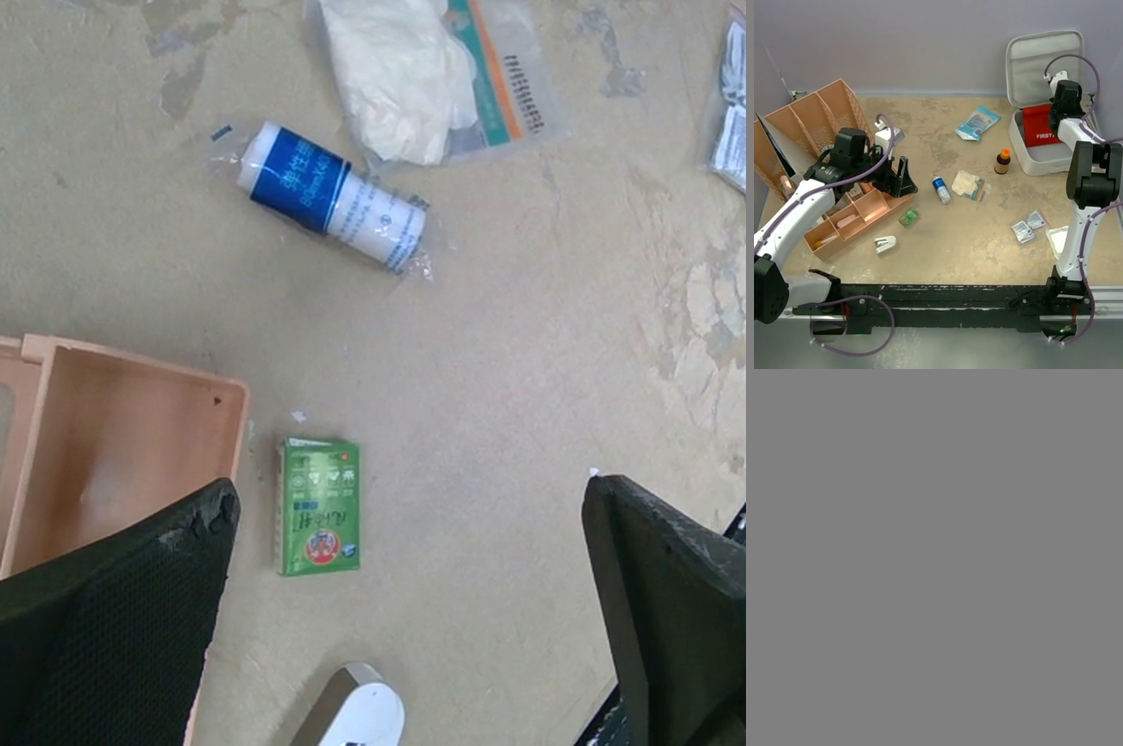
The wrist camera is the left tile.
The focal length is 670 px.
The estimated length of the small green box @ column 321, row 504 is 58mm.
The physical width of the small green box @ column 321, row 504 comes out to 34mm.
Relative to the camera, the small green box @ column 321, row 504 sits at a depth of 288mm.
